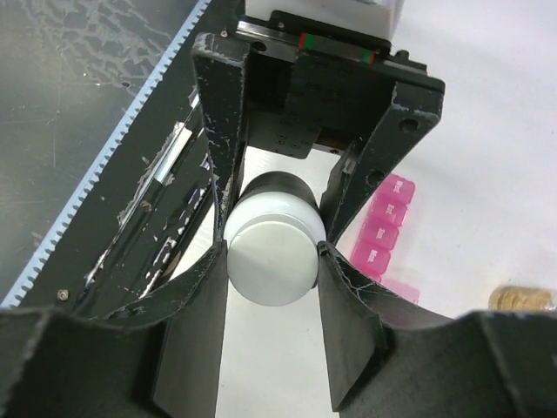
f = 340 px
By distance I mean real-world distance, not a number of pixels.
The Euclidean distance from the spot at pixel (141, 131) to the spot at pixel (249, 85) measures eleven inches.
Out of the spot at pixel (249, 85) and the spot at pixel (57, 30), closest to the camera is the spot at pixel (249, 85).
A string stretched from the spot at pixel (334, 134) to the spot at pixel (57, 30) would measure sixteen inches.
The segment joining the spot at pixel (503, 104) and the spot at pixel (255, 16) has a length of seventeen inches.
The range from the camera to the spot at pixel (503, 104) is seventeen inches.
The spot at pixel (255, 16) has a depth from the camera of five inches.
